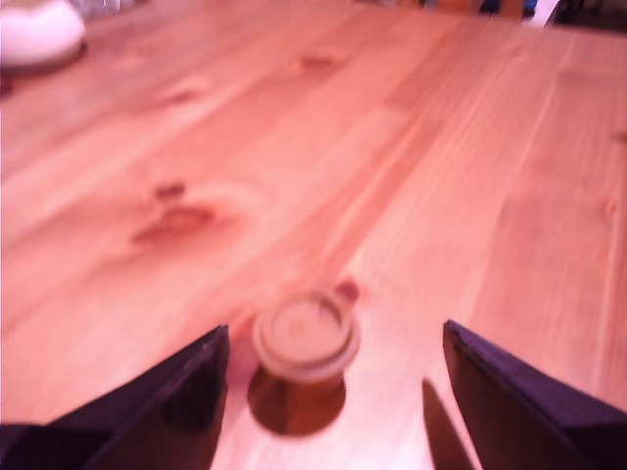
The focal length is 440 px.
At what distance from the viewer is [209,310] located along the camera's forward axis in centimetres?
16.8

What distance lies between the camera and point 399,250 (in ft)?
0.62

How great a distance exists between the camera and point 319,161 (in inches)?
9.50

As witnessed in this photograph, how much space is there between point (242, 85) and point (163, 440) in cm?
26.7

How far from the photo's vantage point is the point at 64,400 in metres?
0.14

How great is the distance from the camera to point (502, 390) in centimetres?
9.6

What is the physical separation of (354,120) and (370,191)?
7.2 cm

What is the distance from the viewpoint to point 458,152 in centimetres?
24.4

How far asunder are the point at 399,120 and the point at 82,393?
217 mm

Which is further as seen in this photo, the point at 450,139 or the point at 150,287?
the point at 450,139

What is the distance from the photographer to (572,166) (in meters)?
0.23

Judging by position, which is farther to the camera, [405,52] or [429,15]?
[429,15]

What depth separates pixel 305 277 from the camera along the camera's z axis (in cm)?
17.9

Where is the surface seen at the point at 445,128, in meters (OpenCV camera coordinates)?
(0.078, -0.063, 0.263)

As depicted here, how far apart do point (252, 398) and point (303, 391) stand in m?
0.02

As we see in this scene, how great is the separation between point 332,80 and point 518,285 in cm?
20.4

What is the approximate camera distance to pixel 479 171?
0.753 ft

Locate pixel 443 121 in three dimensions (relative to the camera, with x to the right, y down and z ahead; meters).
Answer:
(0.079, -0.068, 0.269)

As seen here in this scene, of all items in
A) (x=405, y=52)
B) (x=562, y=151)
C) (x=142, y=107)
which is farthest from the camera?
(x=405, y=52)

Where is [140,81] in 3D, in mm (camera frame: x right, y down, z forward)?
(-123, -111, 322)

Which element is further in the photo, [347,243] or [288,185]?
[288,185]

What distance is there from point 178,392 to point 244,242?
0.332ft

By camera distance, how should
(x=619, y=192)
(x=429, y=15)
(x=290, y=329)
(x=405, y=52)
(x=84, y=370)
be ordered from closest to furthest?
(x=290, y=329)
(x=84, y=370)
(x=619, y=192)
(x=405, y=52)
(x=429, y=15)
